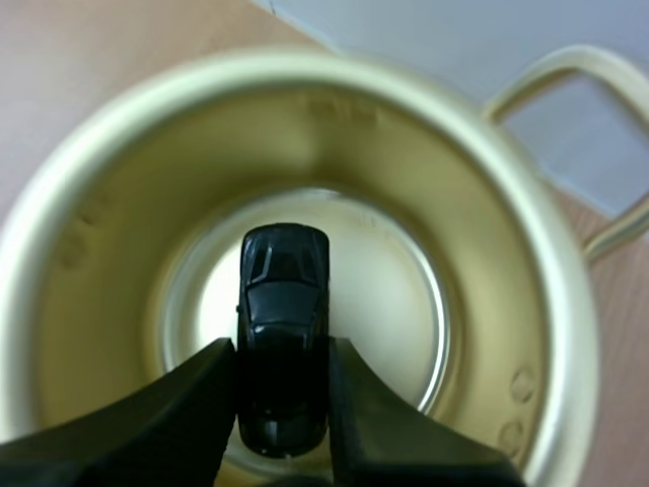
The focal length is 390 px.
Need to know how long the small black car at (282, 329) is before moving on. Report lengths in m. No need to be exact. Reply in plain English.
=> The object referred to as the small black car at (282, 329) is roughly 0.07 m long.
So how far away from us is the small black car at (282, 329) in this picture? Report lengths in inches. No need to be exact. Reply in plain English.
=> Looking through the camera, the small black car at (282, 329) is about 4 in away.
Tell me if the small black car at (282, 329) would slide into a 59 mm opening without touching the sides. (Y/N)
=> Y.
